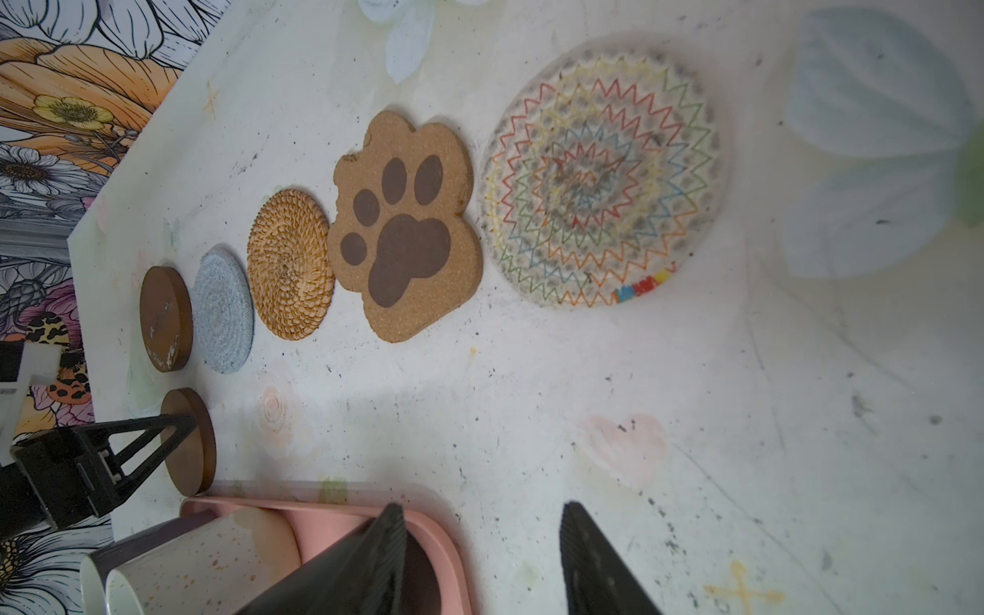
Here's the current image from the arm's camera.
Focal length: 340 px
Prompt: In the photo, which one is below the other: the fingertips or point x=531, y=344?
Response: the fingertips

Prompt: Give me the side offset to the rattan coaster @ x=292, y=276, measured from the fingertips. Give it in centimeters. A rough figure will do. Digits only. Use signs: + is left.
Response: 14

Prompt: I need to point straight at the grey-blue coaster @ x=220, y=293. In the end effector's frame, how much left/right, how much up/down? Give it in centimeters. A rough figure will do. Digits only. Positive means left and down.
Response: [24, 3]

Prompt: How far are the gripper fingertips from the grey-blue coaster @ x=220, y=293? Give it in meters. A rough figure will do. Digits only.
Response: 0.33

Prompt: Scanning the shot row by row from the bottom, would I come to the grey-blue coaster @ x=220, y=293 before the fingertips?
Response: no

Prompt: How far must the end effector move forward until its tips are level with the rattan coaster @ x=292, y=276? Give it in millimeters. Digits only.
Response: 191

